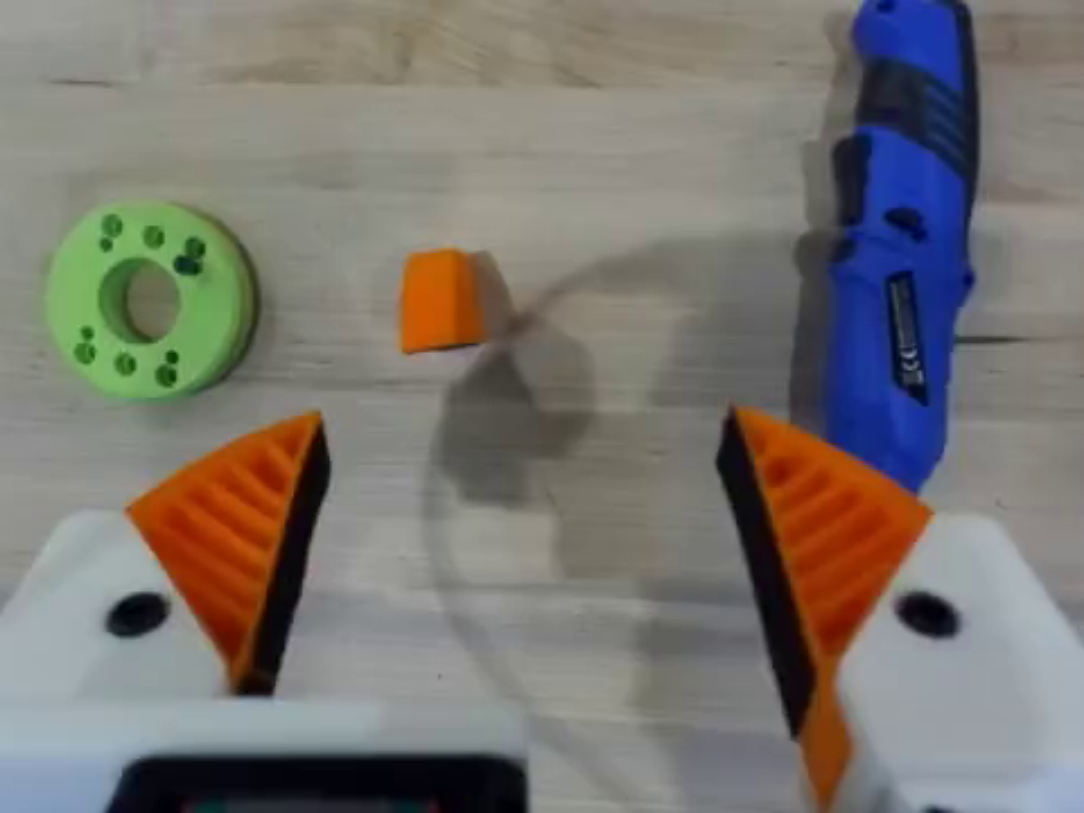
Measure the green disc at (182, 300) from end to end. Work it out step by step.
Actual size: about 9.2 cm
Endpoints: (46, 300), (256, 300)
Size in pixels = 256 - 46 = 210 px
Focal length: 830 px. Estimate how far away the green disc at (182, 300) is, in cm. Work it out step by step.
Depth = focal length * actual size / size in pixels = 830 * 9.2 / 210 = 36.4 cm
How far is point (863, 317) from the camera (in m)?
0.32
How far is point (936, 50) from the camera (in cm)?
31.4
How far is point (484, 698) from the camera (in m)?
0.39
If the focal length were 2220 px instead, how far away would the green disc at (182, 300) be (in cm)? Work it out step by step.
Depth = focal length * actual size / size in pixels = 2220 * 9.2 / 210 = 97.3 cm
